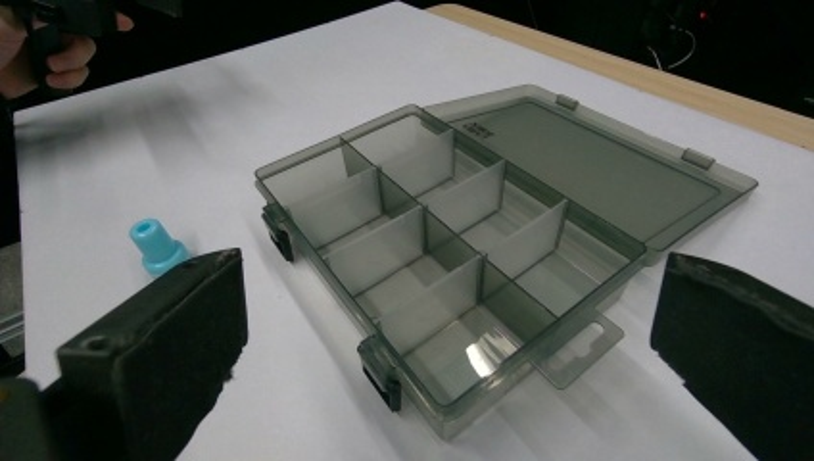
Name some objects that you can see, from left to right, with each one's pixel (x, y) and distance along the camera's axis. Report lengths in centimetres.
blue plastic cap: [160, 252]; 25.3 cm
gray transparent compartment box: [477, 244]; 26.6 cm

